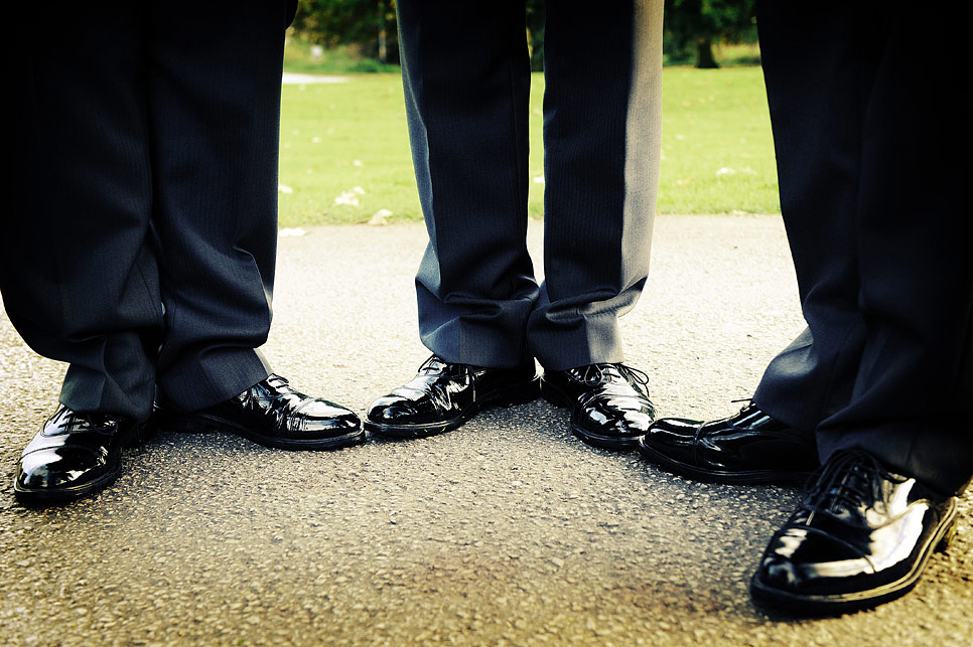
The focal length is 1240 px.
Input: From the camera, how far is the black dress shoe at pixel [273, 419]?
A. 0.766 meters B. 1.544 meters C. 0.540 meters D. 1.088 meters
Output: B
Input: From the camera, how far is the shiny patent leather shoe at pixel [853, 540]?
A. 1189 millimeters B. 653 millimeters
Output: A
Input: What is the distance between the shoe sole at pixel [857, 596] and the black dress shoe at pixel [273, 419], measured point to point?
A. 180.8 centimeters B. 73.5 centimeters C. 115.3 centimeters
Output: B
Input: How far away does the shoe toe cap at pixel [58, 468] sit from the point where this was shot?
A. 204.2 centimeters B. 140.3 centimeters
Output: B
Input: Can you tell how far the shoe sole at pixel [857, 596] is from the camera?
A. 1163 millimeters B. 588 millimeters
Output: A
